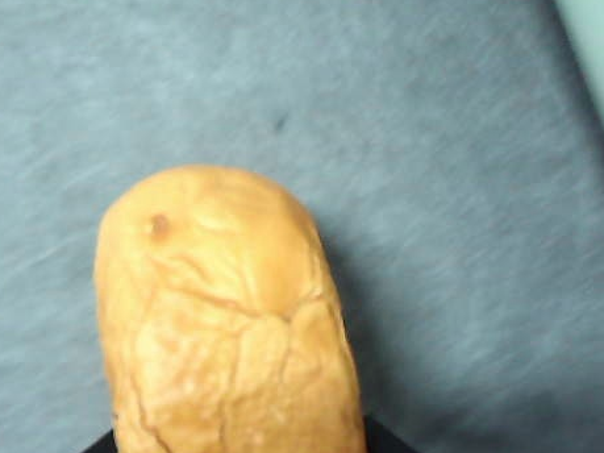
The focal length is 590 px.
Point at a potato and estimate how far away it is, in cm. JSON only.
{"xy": [233, 403], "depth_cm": 9.3}
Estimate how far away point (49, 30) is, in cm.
15.9
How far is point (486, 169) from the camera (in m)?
0.15
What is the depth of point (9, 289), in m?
0.15
